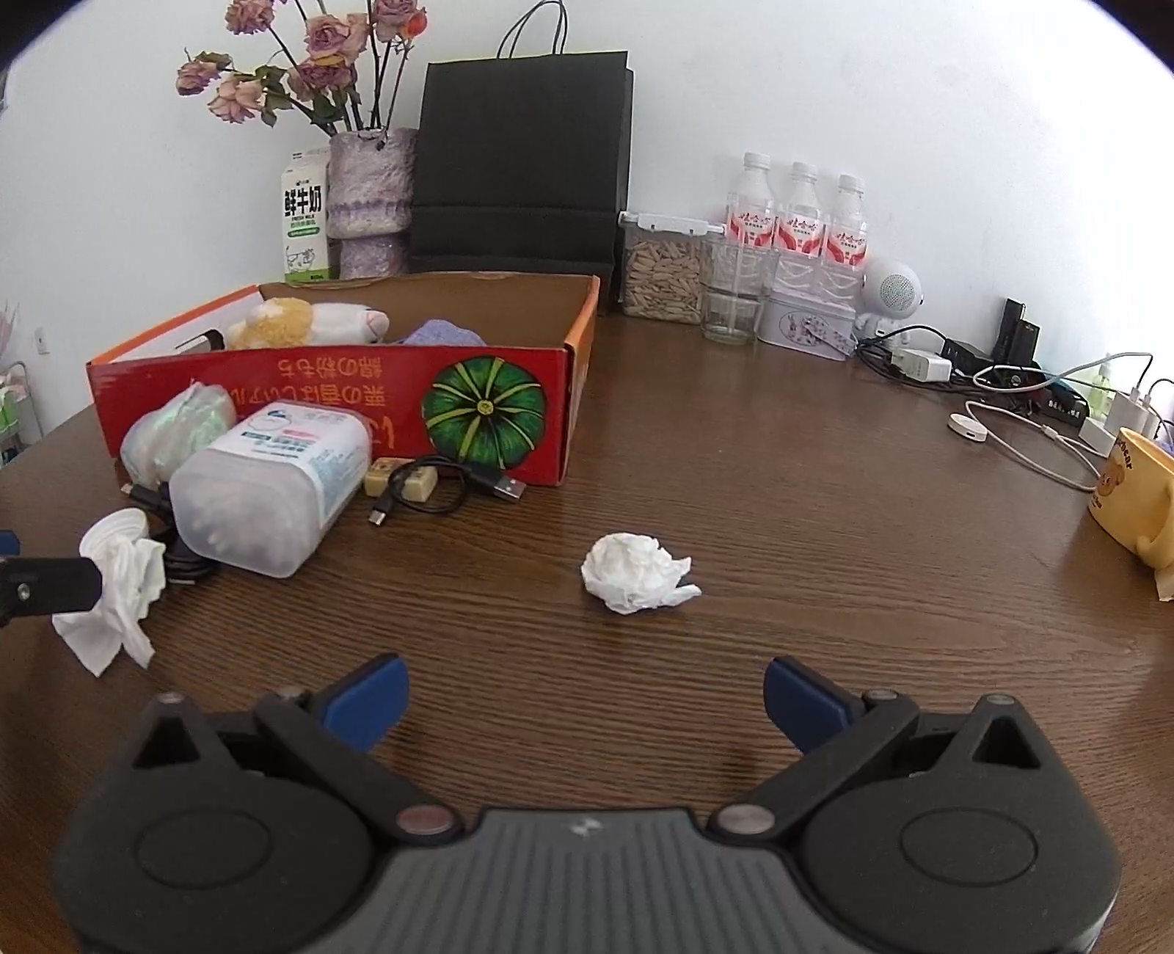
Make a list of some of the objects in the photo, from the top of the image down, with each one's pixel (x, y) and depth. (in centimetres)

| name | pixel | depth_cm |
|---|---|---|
| black paper bag | [522, 164] | 51.4 |
| purple flower vase | [370, 191] | 53.9 |
| plastic water bottle | [750, 219] | 54.9 |
| plastic water bottle | [800, 230] | 54.9 |
| plastic water bottle | [845, 244] | 54.5 |
| clear plastic container | [663, 254] | 55.0 |
| milk carton | [307, 255] | 61.6 |
| clear drinking glass | [735, 276] | 52.9 |
| plush toy | [276, 322] | 31.2 |
| red cardboard box | [511, 403] | 24.0 |
| black USB cable | [486, 481] | 25.1 |
| clear plastic container | [260, 498] | 17.8 |
| black USB cable | [181, 565] | 18.1 |
| crumpled white tissue | [630, 573] | 19.2 |

